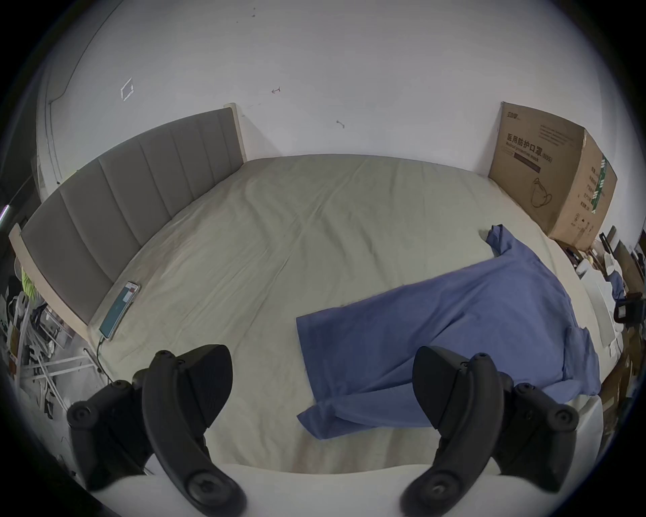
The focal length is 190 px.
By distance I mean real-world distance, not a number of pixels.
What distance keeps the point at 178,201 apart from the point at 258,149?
2.043ft

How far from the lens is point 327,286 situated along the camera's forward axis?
12.26 inches

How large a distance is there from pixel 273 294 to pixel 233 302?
2.83 inches

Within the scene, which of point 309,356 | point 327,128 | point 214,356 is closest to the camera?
point 214,356

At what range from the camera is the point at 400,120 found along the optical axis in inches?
30.05

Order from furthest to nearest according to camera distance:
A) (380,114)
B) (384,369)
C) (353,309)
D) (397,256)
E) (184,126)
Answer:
(380,114) → (184,126) → (397,256) → (353,309) → (384,369)

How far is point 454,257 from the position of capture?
0.340 m

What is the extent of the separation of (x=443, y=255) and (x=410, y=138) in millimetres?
817

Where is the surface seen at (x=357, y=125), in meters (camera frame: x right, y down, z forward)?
(0.178, -0.698, 0.831)

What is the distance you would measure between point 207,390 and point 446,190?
791 mm

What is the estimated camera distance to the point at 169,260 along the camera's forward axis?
38.7 centimetres

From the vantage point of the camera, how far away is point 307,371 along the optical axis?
21.4cm

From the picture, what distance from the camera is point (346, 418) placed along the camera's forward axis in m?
0.163

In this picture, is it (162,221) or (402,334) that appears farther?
(162,221)

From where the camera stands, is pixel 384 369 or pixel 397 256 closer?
pixel 384 369

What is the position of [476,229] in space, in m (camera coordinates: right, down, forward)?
(0.419, -0.081, 0.409)

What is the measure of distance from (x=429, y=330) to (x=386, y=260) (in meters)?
0.153

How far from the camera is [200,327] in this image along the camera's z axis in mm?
260

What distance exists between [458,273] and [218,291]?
1.488ft

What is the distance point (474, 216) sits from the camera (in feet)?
1.500

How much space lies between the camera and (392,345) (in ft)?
0.750

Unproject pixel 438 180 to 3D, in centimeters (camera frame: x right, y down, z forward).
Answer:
(47.0, -31.9, 64.7)
